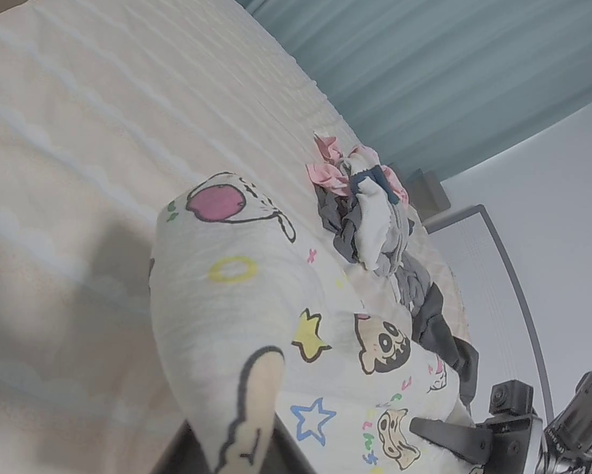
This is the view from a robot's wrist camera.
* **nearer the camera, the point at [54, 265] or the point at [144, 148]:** The point at [54, 265].
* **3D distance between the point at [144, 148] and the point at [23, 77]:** 13 centimetres.
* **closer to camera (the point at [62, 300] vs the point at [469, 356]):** The point at [62, 300].
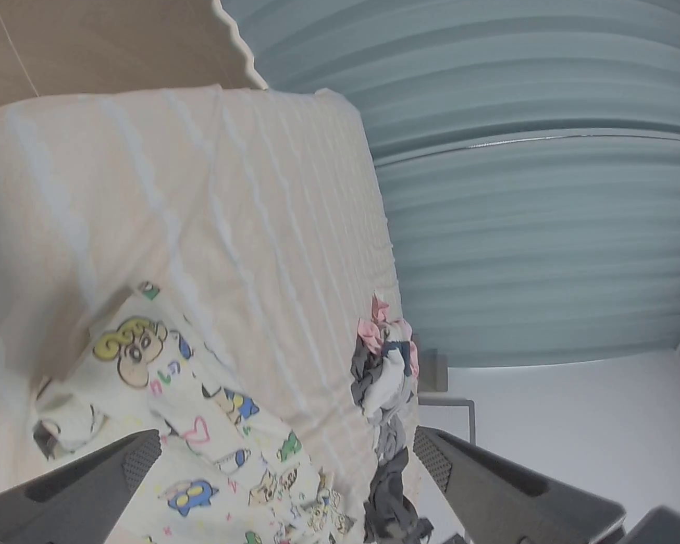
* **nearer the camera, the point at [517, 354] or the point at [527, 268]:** The point at [527, 268].
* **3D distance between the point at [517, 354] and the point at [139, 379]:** 240 centimetres.
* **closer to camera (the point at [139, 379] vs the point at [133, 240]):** The point at [139, 379].
